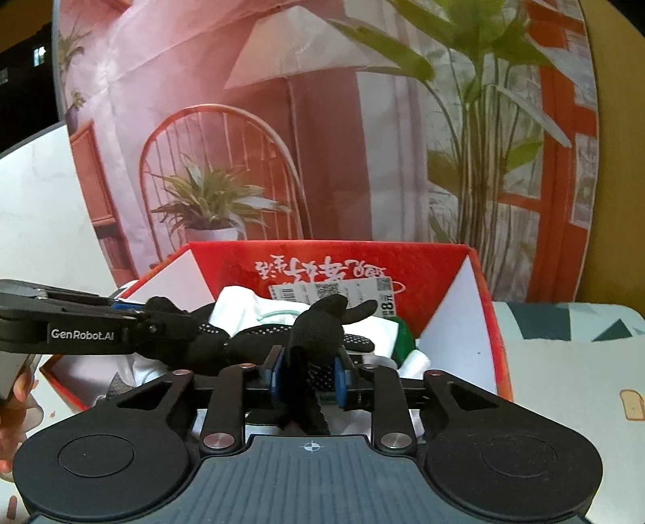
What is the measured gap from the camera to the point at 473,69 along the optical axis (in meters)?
0.30

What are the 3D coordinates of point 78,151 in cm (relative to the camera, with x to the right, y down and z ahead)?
(-68.9, -39.4, 64.6)

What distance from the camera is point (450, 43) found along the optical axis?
0.961ft

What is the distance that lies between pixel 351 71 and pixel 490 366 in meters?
0.43

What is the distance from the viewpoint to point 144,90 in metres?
0.48

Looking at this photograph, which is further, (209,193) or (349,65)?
(209,193)

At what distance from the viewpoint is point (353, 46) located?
0.34 metres

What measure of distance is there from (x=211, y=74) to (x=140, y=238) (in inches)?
18.59

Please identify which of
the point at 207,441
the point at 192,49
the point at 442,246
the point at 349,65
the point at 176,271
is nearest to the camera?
the point at 207,441

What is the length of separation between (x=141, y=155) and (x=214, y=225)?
0.26 metres

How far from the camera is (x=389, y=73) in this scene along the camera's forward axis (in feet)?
1.16

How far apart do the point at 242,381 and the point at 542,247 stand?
1.685ft

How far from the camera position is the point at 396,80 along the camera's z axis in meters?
0.36

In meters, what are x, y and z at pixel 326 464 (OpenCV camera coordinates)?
(0.004, 0.035, 0.051)

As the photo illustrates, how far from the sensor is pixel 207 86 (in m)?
0.45

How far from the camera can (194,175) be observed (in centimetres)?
56.0

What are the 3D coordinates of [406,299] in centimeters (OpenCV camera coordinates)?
(9.4, 1.6, 28.1)

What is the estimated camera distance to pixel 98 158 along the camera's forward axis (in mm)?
628

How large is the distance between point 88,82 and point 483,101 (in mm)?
908

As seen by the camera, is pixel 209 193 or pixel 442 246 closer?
pixel 442 246

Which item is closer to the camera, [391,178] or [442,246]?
[442,246]

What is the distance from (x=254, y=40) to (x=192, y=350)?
0.49m

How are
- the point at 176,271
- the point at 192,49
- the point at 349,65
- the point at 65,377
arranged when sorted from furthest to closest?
the point at 192,49
the point at 349,65
the point at 176,271
the point at 65,377
